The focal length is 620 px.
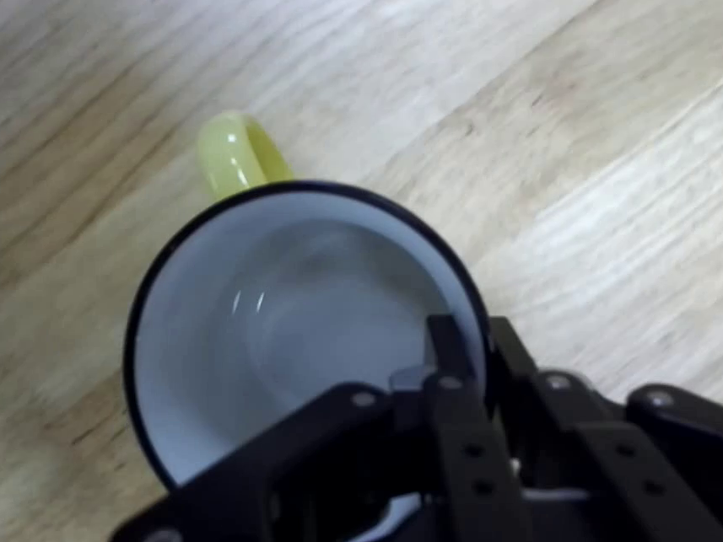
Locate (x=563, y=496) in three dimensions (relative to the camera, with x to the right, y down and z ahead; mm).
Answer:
(32, 36, 97)

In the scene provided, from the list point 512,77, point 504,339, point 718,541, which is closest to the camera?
point 718,541

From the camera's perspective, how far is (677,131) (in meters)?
0.235

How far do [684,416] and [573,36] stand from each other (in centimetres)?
16.7

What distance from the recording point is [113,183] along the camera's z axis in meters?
0.241

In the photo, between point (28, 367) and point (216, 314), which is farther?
point (28, 367)

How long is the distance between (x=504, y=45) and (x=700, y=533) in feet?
0.647

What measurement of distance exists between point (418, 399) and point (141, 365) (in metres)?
0.081

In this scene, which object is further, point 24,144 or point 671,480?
point 24,144

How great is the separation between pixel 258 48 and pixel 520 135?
0.344 feet

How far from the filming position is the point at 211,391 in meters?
0.186

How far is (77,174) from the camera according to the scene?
24.1 centimetres

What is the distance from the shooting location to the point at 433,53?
0.772 ft

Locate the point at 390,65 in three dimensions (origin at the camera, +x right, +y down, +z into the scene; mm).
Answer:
(11, -78, 236)

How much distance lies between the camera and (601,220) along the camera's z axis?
238mm

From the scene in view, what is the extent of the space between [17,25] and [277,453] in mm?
217

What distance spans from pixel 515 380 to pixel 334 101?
5.58 inches

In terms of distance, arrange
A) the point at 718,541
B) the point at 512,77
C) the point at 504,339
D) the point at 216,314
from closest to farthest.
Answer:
the point at 718,541 < the point at 504,339 < the point at 216,314 < the point at 512,77

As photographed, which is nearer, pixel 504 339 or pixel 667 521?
pixel 667 521

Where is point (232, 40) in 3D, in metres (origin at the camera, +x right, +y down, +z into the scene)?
(-0.049, -0.087, 0.236)

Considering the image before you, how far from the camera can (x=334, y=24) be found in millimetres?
235

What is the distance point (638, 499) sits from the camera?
0.282 feet

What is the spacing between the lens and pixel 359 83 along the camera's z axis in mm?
237
